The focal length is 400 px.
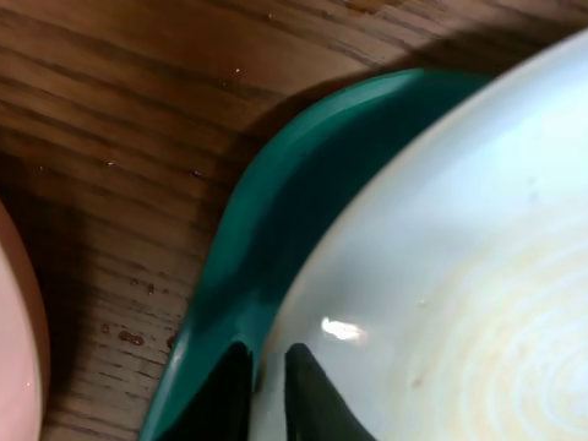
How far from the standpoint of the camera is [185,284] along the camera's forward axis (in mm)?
115

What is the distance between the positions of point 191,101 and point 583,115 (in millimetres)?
96

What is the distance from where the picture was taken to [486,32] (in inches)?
4.11

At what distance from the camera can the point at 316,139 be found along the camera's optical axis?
0.334ft

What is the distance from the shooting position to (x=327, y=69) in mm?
104

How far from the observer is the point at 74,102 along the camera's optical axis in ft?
0.333

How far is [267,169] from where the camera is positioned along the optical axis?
104mm

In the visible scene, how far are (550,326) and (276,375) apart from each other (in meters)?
0.082

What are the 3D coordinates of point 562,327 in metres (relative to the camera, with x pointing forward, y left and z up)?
(0.121, -0.079, -0.032)

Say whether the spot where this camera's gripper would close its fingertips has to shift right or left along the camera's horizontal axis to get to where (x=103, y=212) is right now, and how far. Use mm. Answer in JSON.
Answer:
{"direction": "left", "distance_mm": 47}

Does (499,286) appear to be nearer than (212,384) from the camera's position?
No

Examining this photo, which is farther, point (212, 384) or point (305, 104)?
point (305, 104)

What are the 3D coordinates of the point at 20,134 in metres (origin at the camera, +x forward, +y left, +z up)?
(0.102, 0.074, 0.023)

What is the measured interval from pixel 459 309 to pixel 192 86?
94mm

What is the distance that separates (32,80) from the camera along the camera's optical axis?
0.327 ft

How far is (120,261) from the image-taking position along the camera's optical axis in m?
0.113

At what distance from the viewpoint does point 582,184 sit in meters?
0.105

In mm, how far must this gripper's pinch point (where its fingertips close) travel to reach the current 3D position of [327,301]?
22

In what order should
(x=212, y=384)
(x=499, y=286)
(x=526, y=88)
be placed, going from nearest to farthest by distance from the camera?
(x=212, y=384) < (x=526, y=88) < (x=499, y=286)

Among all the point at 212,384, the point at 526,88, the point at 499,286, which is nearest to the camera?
the point at 212,384

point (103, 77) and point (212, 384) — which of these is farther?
point (103, 77)

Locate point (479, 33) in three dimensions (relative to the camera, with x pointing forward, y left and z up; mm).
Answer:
(104, -47, 48)

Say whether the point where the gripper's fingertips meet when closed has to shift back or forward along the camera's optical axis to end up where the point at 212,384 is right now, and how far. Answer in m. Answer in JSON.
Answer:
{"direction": "back", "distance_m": 0.024}

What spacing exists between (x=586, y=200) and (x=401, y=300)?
5.4cm

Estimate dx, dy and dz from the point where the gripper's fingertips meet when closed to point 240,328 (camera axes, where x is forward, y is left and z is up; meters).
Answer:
(0.017, 0.008, 0.003)

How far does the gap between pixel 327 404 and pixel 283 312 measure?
3.9 cm
